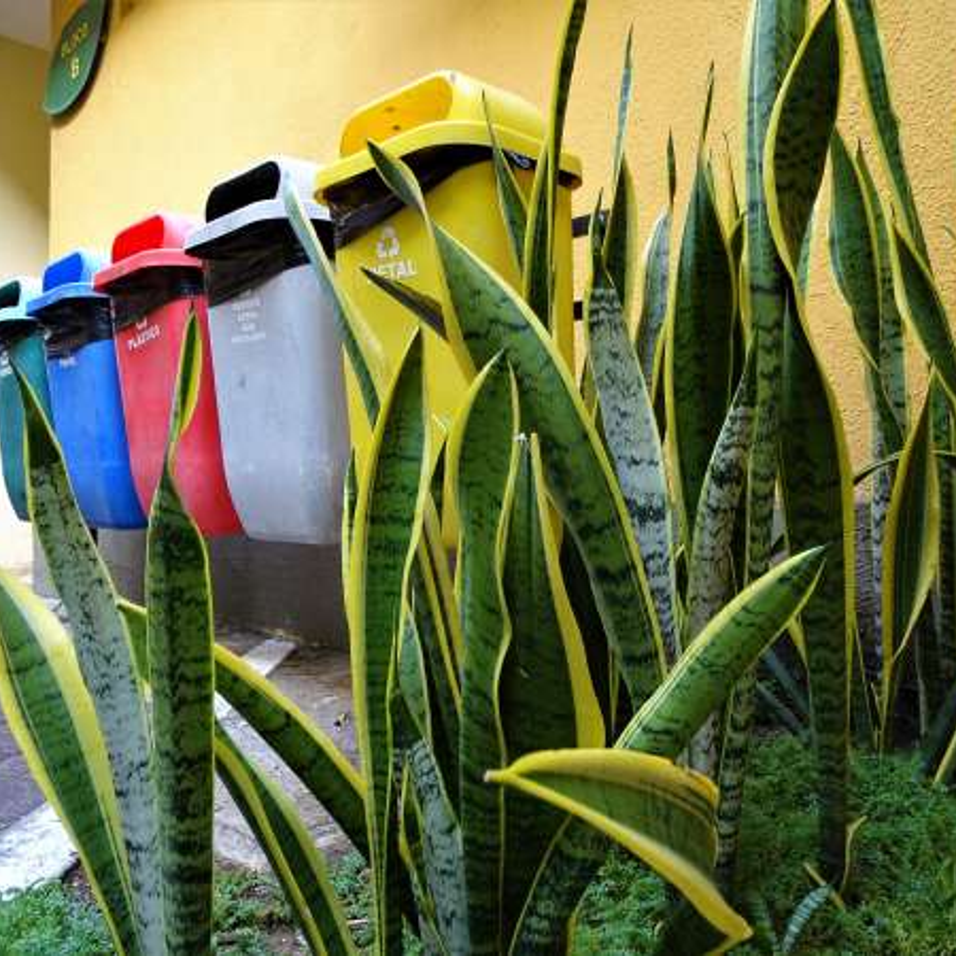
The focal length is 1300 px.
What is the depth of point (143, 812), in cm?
131.9
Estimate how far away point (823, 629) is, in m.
1.523
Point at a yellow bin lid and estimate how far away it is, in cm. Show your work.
Pixel: (440, 126)
Edge pixels: (343, 132), (542, 117)
Size in the image = sqrt((542 - 343)^2 + (132 - 117)^2) = 200 px
Physical size ≈ 36.0 cm
Distance = focal length * physical size / size in the image = 1300 * 36.0 / 200 = 234.0 cm
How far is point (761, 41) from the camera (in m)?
1.483
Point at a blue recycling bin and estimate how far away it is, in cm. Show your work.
Pixel: (88, 389)
Edge pixels: (64, 258), (111, 527)
Size in the image = sqrt((111 - 64)^2 + (527 - 258)^2) = 273 px
Physical size ≈ 65.0 cm
Distance = focal length * physical size / size in the image = 1300 * 65.0 / 273 = 309.5 cm
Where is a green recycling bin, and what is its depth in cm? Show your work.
Pixel: (3, 366)
Edge pixels: (11, 279), (22, 519)
Size in the image = sqrt((22 - 11)^2 + (519 - 279)^2) = 240 px
Physical size ≈ 63.5 cm
Distance = focal length * physical size / size in the image = 1300 * 63.5 / 240 = 344.0 cm
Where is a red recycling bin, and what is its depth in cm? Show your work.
Pixel: (156, 366)
Edge pixels: (139, 222), (202, 532)
Size in the image = sqrt((202 - 139)^2 + (532 - 222)^2) = 316 px
Physical size ≈ 69.4 cm
Distance = focal length * physical size / size in the image = 1300 * 69.4 / 316 = 285.5 cm
